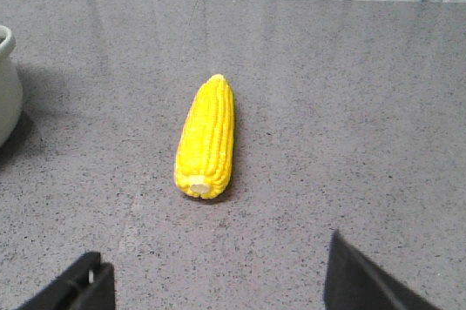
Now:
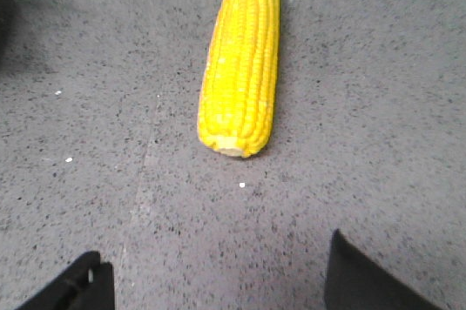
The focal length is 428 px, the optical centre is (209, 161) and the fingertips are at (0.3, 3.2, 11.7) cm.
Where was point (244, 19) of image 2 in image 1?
[207, 106]
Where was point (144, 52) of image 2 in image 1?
[134, 140]
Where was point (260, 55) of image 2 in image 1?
[219, 126]
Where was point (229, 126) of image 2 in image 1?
[198, 166]
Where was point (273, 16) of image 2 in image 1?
[228, 107]
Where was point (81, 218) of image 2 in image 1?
[76, 248]
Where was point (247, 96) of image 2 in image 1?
[211, 147]
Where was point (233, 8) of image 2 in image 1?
[199, 102]
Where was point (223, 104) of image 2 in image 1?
[193, 152]
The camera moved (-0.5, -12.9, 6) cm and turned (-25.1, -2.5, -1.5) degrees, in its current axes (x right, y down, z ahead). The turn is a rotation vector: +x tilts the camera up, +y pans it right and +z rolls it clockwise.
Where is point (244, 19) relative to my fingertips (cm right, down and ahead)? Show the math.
Same point in image 1: (207, 106)
Lens distortion: small
Without the rotation = (207, 106) rotated by (25.1, 2.5, 1.5) degrees = (232, -111)
Disparity in y = -111 - 19 = -130 px
Pixels from centre = -111 - 161 = -272 px
Depth = (focal length * move down - pixels from centre * move ahead) / disparity = (428 * (-12.9) - (-272) * 6) / (-130) = (-5521.2 - (-1632)) / (-130) = -3889.2 / (-130) = 29.9 cm
Right of the camera = (x - centre x) * depth / focal length = (244 - 209) * 29.9 / 428 = 2.4 cm
Down from the camera = (y - centre y) * depth / focal length = (19 - 161) * 29.9 / 428 = -9.9 cm
Offset = (right, down, depth) - fingertips = (2.4, -9.9, 29.9) - (0.3, 3.2, 11.7) = (2.1, -13.1, 18.2) cm
Between the fingers? no
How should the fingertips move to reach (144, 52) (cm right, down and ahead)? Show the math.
Same point in image 1: (134, 140)
Lens distortion: small
Without the rotation = (134, 140) rotated by (25.1, 2.5, 1.5) degrees = (148, -67)
Disparity in y = -67 - 52 = -119 px
Pixels from centre = -67 - 161 = -228 px
Depth = (focal length * move down - pixels from centre * move ahead) / disparity = (428 * (-12.9) - (-228) * 6) / (-119) = (-5521.2 - (-1368)) / (-119) = -4153.2 / (-119) = 34.9 cm
Right of the camera = (x - centre x) * depth / focal length = (144 - 209) * 34.9 / 428 = -5.3 cm
Down from the camera = (y - centre y) * depth / focal length = (52 - 161) * 34.9 / 428 = -8.9 cm
Offset = (right, down, depth) - fingertips = (-5.3, -8.9, 34.9) - (0.3, 3.2, 11.7) = (-5.6, -12.1, 23.2) cm
Between the fingers? no
